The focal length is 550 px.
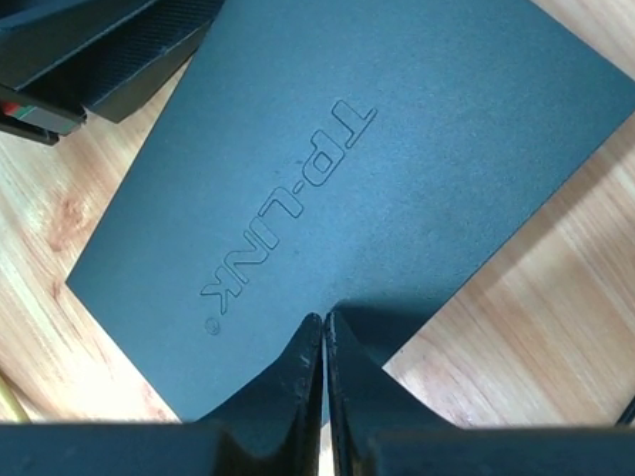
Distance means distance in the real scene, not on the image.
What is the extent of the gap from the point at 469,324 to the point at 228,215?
0.250ft

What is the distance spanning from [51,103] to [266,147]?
0.226 ft

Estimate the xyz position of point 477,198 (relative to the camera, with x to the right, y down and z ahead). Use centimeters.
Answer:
(3.7, -0.9, 12.6)

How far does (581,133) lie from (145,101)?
0.470 ft

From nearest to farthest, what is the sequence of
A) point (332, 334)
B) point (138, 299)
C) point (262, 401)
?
point (262, 401) → point (332, 334) → point (138, 299)

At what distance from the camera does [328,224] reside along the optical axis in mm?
143

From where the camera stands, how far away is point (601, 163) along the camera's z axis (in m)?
0.138

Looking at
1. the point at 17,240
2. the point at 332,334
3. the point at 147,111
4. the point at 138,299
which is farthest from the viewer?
the point at 17,240

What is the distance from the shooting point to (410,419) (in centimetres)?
7.7

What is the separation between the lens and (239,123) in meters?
0.152

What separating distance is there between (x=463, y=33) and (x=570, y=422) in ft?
0.354

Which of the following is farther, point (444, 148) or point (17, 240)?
point (17, 240)

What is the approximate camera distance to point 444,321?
162 millimetres

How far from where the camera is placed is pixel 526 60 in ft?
0.384

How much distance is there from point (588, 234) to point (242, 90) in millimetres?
99

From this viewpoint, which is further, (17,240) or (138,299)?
(17,240)

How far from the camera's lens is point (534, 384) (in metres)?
0.153

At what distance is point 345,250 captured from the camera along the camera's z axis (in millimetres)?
142

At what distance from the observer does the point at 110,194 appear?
0.213 meters

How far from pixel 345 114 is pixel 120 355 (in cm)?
14.6

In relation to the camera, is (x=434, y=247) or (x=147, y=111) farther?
(x=147, y=111)

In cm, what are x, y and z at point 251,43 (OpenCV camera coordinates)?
(-1.7, -5.1, 14.7)

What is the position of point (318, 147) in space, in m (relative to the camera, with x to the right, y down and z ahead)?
(0.000, -0.023, 0.142)
